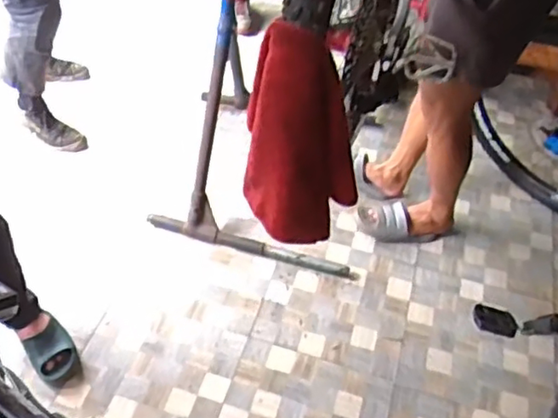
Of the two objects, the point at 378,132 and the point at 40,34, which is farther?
the point at 378,132

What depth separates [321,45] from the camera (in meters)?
0.778

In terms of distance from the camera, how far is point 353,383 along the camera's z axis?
1609mm

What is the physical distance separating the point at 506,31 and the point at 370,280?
82.9cm

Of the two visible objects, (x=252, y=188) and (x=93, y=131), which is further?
(x=93, y=131)

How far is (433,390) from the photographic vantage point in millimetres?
1606

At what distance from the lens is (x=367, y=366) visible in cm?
164.4

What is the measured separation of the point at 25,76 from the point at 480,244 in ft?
5.012

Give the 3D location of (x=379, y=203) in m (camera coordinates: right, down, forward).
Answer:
(0.315, -0.018, 1.951)

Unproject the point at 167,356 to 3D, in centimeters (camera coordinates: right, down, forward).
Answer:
(-28.9, 38.4, 160.5)

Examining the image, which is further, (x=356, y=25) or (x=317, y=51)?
(x=356, y=25)

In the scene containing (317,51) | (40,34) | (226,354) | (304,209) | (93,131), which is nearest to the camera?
(317,51)

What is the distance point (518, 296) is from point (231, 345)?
0.862 meters

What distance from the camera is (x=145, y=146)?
2.149 meters

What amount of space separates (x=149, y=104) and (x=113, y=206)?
537 millimetres

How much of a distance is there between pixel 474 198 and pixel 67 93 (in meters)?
1.527

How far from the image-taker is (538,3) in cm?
129.4

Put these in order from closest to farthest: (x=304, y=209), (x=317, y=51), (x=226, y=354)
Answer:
1. (x=317, y=51)
2. (x=304, y=209)
3. (x=226, y=354)

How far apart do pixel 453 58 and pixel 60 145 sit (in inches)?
53.30

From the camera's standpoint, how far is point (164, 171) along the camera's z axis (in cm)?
205.1

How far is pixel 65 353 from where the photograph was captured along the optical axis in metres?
1.571

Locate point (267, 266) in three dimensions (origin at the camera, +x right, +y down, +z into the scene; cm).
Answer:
(-3.5, 17.0, 183.1)

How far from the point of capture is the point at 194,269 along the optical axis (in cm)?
180.9
